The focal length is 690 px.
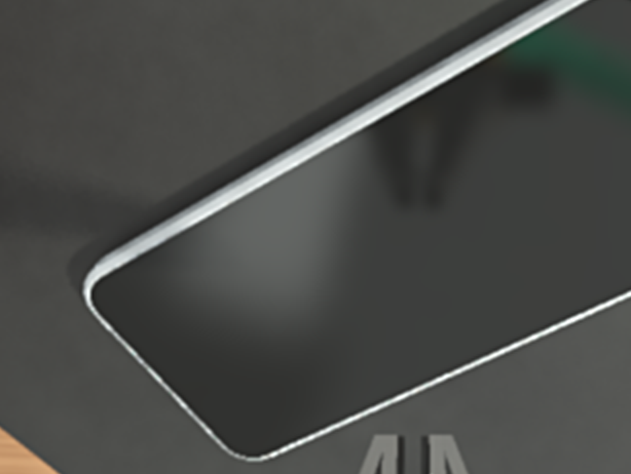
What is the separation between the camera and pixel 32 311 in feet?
0.630

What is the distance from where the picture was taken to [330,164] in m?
0.149

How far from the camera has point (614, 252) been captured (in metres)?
0.150

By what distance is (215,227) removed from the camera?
16.1cm

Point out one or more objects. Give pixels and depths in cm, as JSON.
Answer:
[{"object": "phone", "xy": [431, 227], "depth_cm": 15.3}]

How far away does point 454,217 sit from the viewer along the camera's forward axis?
15.1 centimetres

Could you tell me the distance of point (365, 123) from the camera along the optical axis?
14.4 centimetres

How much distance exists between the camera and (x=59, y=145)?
0.545 feet

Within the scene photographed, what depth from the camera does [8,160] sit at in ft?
0.558
